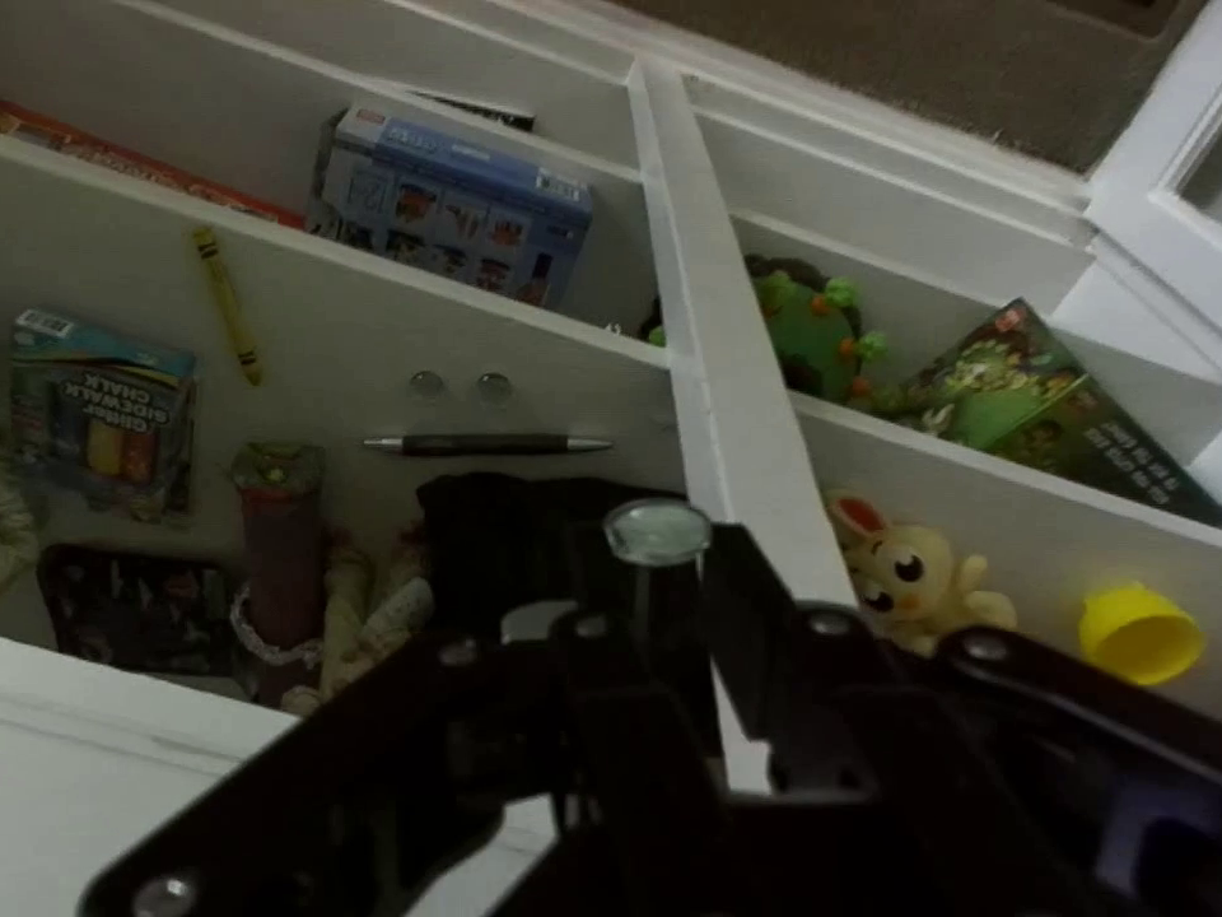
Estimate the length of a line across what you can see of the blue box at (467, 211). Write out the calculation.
True size ~ 19.5 cm
Opposite edges: (319, 162), (580, 249)
Size in pixels = sqrt((580 - 319)**2 + (249 - 162)**2) = 275 px
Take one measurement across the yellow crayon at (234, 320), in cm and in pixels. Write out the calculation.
True size ~ 8.7 cm
Opposite edges: (201, 227), (257, 385)
Size in pixels = sqrt((257 - 201)**2 + (385 - 227)**2) = 168 px
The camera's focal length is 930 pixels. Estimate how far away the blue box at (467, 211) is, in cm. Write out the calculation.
Depth = focal length * true size / size in pixels = 930 * 19.5 / 275 = 65.9 cm
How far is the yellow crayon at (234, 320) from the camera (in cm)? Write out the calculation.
Depth = focal length * true size / size in pixels = 930 * 8.7 / 168 = 48.2 cm
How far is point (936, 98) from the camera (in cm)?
102.7
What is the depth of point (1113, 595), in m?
0.521
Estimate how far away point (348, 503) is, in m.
0.546
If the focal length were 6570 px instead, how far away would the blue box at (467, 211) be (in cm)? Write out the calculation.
Depth = focal length * true size / size in pixels = 6570 * 19.5 / 275 = 465.9 cm
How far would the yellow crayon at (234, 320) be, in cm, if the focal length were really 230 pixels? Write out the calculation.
Depth = focal length * true size / size in pixels = 230 * 8.7 / 168 = 11.9 cm
